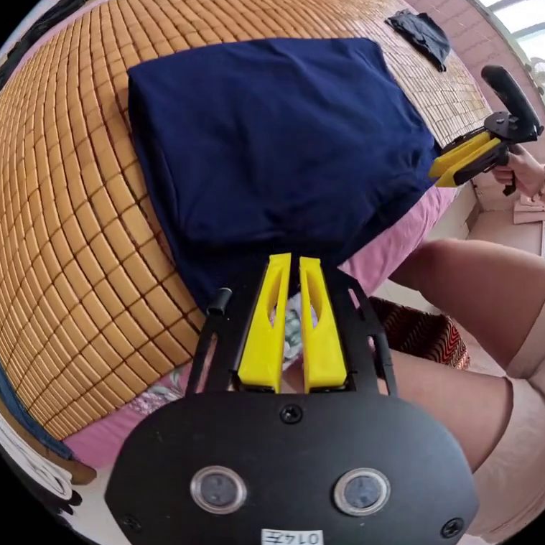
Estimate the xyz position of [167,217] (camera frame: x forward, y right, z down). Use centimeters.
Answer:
(21.8, -12.4, -6.2)

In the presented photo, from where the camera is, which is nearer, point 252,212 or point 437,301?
point 252,212

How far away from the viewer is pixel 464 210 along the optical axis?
1.327 m

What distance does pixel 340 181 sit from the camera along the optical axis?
0.856ft

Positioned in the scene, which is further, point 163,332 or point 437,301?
point 437,301

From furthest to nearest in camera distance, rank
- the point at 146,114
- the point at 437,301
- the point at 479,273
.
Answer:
the point at 437,301 > the point at 479,273 > the point at 146,114

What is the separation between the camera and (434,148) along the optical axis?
317mm

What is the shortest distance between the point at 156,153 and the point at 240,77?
0.172m

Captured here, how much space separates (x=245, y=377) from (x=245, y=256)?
186 millimetres

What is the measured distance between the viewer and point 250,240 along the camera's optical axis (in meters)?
0.239

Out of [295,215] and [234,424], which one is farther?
[295,215]

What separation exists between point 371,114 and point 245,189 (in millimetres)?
288

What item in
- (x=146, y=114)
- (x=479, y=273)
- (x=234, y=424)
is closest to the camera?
(x=234, y=424)

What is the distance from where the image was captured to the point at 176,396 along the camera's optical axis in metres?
0.251

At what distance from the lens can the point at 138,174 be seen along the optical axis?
205 mm

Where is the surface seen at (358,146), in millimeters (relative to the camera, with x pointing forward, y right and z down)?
(269, 135, -202)

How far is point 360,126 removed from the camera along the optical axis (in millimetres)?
267

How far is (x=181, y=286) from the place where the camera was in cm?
23.3

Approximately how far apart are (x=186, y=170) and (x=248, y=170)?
77 mm

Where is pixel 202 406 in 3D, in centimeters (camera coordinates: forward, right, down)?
(5.2, -2.2, 3.9)

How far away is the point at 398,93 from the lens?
277 mm

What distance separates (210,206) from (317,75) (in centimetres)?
29.8

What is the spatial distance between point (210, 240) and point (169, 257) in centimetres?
5.4
